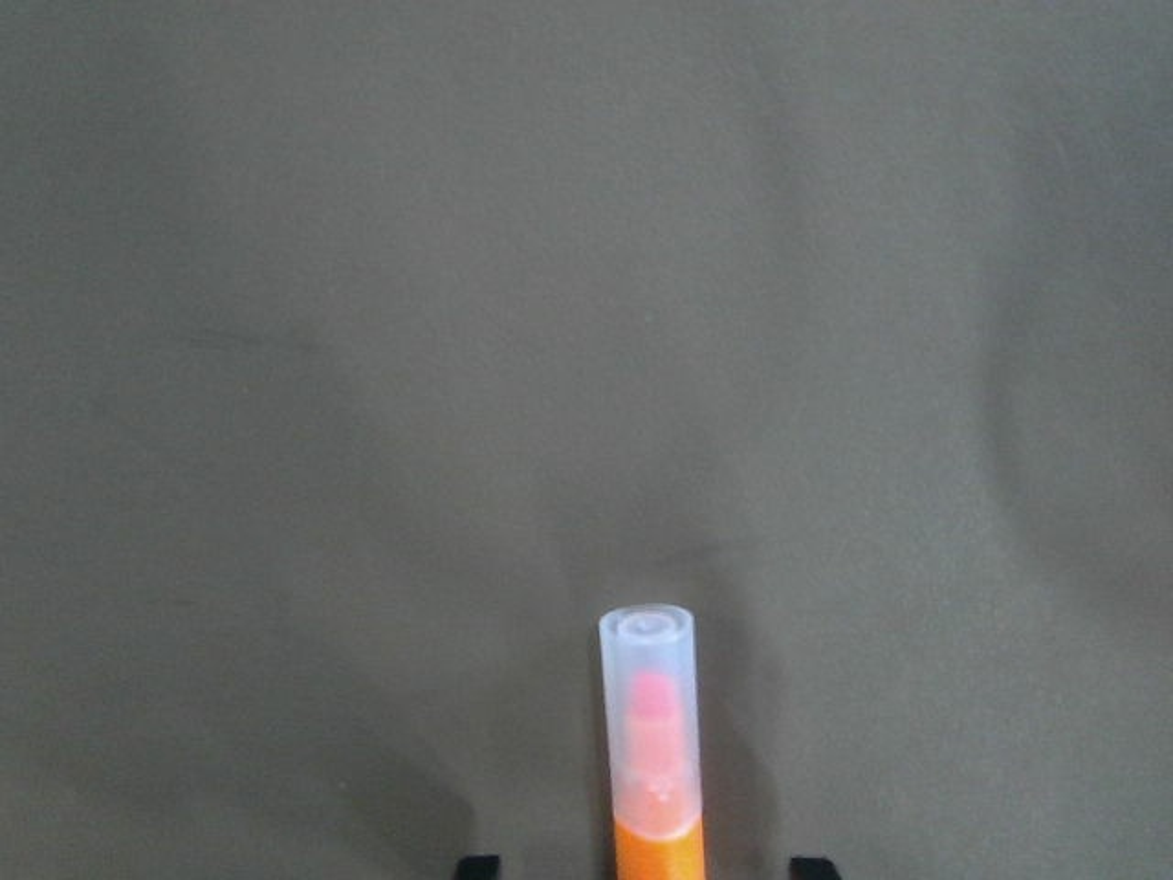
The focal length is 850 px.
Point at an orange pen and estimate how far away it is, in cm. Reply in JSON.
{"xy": [649, 659], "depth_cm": 14.2}
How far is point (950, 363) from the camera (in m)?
0.14
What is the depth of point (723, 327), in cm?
14.1
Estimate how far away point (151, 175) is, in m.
0.13
